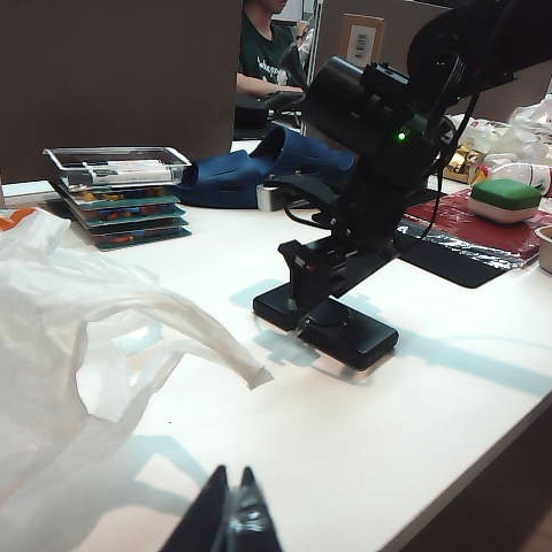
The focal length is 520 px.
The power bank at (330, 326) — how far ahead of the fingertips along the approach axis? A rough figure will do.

0.35 m more.

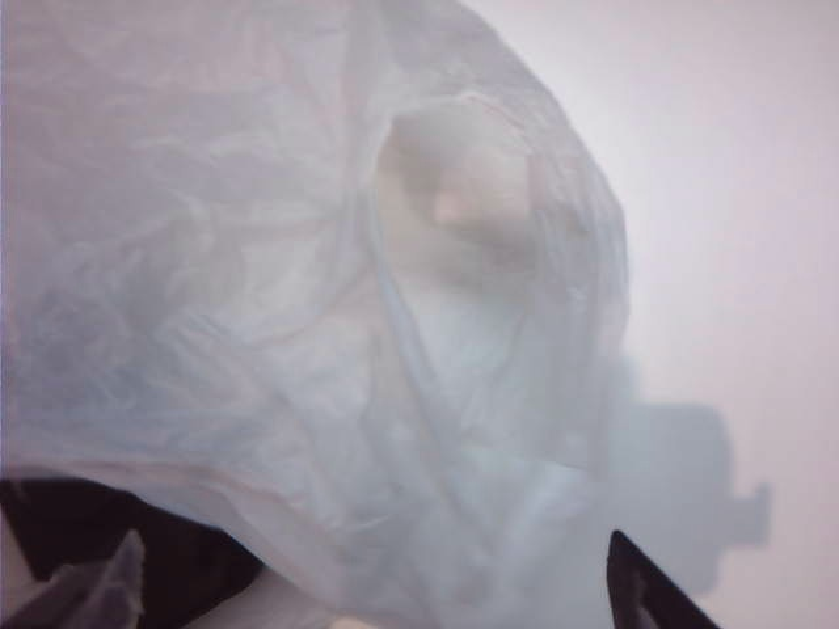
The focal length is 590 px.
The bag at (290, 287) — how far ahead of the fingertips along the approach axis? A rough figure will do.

0.13 m more.

